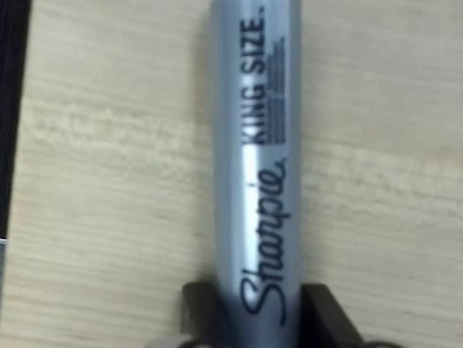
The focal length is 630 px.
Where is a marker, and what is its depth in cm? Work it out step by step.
Pixel: (257, 146)
Edge pixels: (214, 170), (299, 170)
Size in pixels = 299 - 214 = 85 px
True size: about 1.9 cm
Depth = focal length * true size / size in pixels = 630 * 1.9 / 85 = 14.1 cm
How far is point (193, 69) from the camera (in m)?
0.158
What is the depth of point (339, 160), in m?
0.164
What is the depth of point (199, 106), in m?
0.160
